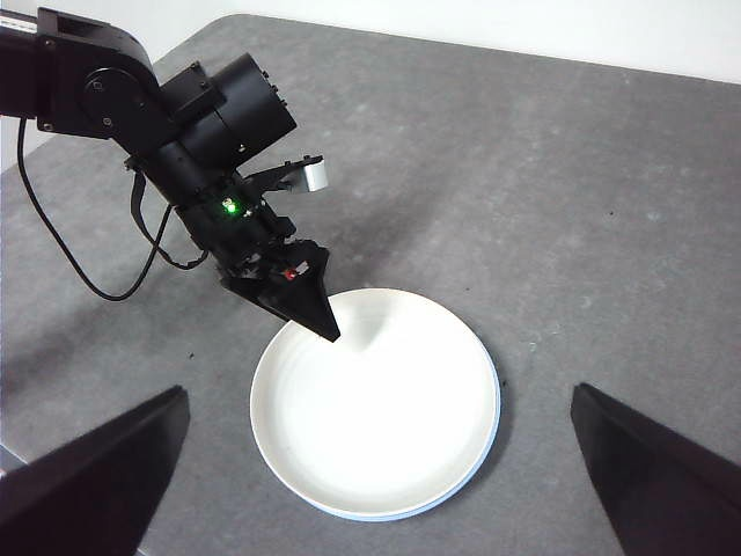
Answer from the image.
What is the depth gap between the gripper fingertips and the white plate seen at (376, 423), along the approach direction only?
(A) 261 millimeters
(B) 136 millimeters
A
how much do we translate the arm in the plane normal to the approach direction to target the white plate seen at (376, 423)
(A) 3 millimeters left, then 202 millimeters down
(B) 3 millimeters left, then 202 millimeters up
A
